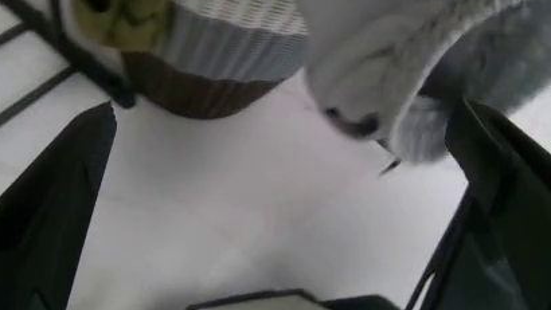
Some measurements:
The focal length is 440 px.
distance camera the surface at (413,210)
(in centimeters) I'd say 100.7 cm.
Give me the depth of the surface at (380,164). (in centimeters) Maybe 102.2 cm.
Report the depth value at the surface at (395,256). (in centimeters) I'd estimate 94.4 cm.
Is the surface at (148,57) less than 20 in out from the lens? no
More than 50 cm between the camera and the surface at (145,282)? yes
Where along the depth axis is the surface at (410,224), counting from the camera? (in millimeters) It's 991 mm away.
